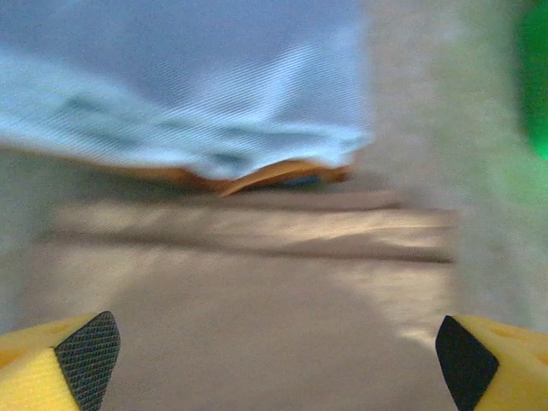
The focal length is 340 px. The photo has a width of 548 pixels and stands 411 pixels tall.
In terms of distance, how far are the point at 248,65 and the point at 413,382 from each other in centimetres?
30.6

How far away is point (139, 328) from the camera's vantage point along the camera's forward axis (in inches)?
9.09

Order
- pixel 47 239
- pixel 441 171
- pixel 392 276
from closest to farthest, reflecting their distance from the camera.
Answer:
pixel 47 239
pixel 392 276
pixel 441 171

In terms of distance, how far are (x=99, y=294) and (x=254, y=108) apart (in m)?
0.16

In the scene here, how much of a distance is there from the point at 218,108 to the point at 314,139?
0.06m

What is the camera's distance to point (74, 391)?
7.6 cm

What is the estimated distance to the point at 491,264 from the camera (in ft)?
1.19

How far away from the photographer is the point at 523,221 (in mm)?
393

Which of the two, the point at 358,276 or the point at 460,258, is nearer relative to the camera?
the point at 358,276

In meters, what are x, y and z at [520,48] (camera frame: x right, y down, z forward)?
(0.313, -0.200, 0.424)

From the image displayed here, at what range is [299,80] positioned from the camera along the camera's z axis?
0.18 m

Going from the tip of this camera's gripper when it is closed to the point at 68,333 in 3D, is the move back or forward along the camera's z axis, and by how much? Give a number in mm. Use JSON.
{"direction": "back", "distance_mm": 19}

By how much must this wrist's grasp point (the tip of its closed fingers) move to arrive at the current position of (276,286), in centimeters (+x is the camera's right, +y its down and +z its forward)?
(0.1, 3.5, 17.6)

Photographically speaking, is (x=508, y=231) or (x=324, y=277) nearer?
(x=324, y=277)

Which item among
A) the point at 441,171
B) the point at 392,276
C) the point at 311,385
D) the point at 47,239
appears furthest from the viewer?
the point at 441,171

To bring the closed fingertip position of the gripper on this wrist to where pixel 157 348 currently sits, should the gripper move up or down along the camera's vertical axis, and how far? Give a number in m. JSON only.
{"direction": "down", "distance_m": 0.070}

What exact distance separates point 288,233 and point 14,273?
190 mm

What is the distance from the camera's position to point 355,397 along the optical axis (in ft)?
0.93

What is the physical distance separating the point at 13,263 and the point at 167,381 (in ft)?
0.42

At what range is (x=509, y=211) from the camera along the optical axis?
386 mm

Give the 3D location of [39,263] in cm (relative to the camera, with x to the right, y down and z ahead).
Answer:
(-15.1, 3.7, 21.5)

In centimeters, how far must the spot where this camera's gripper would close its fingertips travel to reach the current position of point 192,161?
11.9

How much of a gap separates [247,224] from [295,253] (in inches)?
1.88

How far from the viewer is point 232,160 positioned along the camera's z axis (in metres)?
0.20

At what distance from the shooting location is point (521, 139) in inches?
16.12

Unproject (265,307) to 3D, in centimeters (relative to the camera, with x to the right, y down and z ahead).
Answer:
(-0.6, 8.1, 26.5)

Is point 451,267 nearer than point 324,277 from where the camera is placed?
No
